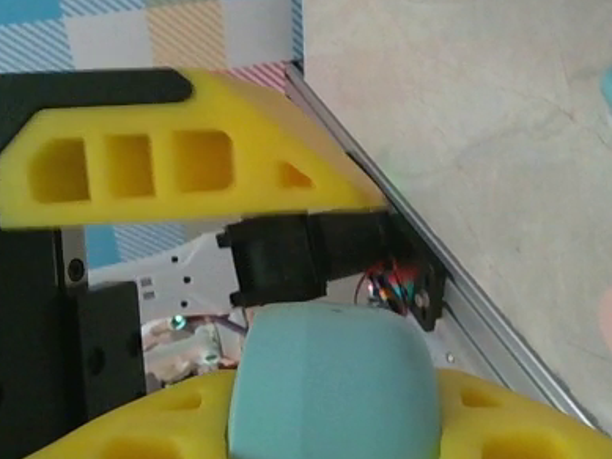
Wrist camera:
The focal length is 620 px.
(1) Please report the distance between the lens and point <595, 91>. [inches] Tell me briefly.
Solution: The z-distance from the camera to point <595, 91> is 10.7 inches.
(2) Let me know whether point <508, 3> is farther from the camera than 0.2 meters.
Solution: yes
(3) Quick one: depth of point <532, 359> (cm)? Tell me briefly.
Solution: The distance between the lens and point <532, 359> is 37.7 centimeters.
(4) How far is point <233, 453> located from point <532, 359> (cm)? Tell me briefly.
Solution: From point <233, 453> to point <532, 359> it is 34.3 centimeters.
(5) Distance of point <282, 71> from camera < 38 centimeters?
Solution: no
